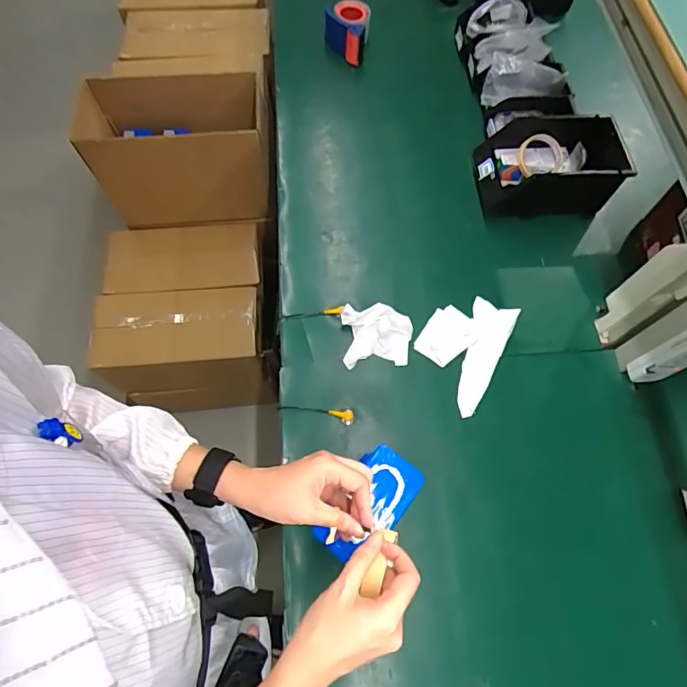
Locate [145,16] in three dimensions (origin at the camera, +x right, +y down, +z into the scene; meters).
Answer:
(-0.662, -1.092, 1.569)

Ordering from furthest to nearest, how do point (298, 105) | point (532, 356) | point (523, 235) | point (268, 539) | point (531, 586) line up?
point (268, 539), point (298, 105), point (523, 235), point (532, 356), point (531, 586)

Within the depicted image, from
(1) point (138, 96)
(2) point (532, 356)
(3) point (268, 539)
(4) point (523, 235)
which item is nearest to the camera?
(2) point (532, 356)

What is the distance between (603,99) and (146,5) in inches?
57.82

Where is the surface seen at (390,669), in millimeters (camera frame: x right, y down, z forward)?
(64, 445, 641)

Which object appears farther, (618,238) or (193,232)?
(193,232)

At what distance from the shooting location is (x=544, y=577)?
69.9cm

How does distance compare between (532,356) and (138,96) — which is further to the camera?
(138,96)

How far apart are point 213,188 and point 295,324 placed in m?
0.640

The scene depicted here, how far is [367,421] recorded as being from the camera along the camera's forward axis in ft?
2.577

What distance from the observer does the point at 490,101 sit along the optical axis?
106.7 cm

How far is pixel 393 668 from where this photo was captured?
0.641 m

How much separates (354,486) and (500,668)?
41.3cm

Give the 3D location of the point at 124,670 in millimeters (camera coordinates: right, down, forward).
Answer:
(-138, 206, 296)

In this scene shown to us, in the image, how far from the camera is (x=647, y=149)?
1.116 m

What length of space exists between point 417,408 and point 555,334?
29.6 centimetres

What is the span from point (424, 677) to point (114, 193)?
132.1cm

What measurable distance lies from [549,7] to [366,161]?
2.354ft

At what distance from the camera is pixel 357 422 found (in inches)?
30.93

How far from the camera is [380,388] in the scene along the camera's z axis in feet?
2.631

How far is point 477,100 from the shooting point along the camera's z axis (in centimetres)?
107.2

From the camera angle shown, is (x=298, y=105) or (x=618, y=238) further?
(x=298, y=105)

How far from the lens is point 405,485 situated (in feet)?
1.941
